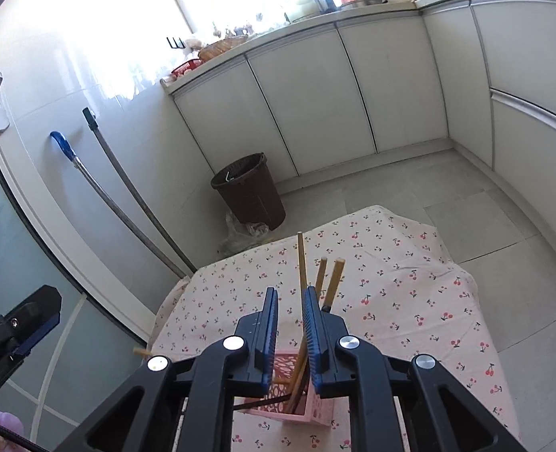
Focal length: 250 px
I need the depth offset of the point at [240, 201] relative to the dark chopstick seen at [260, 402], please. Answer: ~0.794 meters
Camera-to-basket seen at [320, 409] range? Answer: ~0.207 meters
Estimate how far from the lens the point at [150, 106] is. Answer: ~0.858 meters
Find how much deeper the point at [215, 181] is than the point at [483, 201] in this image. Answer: ~0.368 meters
